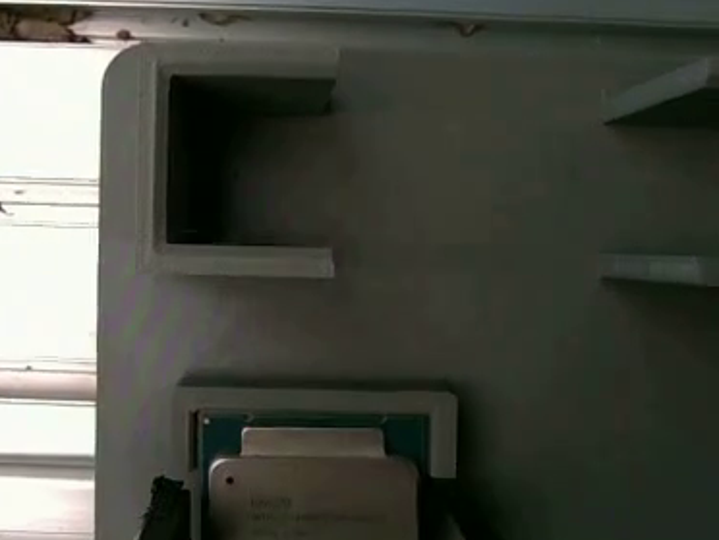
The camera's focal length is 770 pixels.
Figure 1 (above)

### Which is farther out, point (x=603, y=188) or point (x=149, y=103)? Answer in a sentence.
Of point (x=603, y=188) and point (x=149, y=103), the one sitting further away is point (x=603, y=188).

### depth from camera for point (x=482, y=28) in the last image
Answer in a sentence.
The camera sees point (x=482, y=28) in the last image at a depth of 17.4cm.

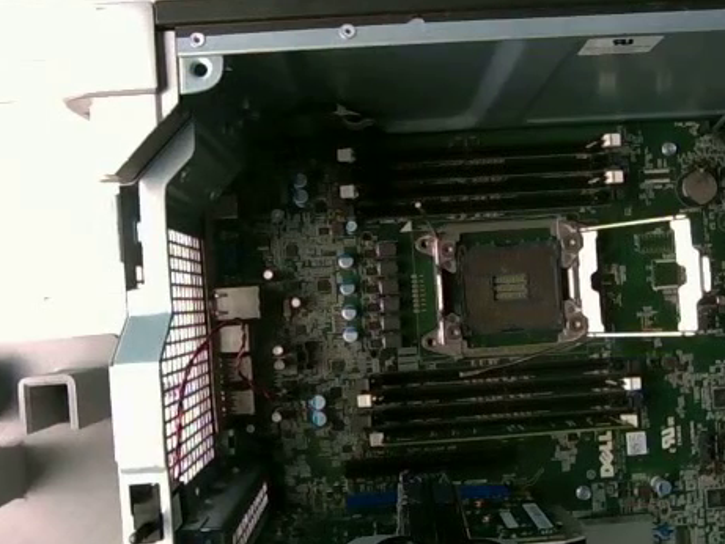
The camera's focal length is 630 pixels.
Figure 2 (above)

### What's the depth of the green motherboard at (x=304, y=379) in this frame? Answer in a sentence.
The depth of the green motherboard at (x=304, y=379) is 35.3cm.

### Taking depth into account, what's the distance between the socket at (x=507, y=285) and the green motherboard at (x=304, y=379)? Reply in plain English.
Straight-line distance, the socket at (x=507, y=285) to the green motherboard at (x=304, y=379): 12.7cm.

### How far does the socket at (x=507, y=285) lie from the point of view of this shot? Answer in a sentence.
The camera sees the socket at (x=507, y=285) at a depth of 35.2cm.

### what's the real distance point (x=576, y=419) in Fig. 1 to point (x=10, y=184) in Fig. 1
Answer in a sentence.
Point (x=576, y=419) in Fig. 1 and point (x=10, y=184) in Fig. 1 are 13.6cm apart.

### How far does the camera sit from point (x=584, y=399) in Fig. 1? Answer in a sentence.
Measured from the camera, point (x=584, y=399) in Fig. 1 is 17.3cm away.

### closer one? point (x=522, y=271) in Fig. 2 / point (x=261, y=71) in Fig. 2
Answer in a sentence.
Depth-wise, of point (x=522, y=271) in Fig. 2 and point (x=261, y=71) in Fig. 2, the nearer is point (x=261, y=71) in Fig. 2.

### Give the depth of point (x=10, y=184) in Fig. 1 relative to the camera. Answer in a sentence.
From where the picture was taken, point (x=10, y=184) in Fig. 1 is about 16.4cm away.

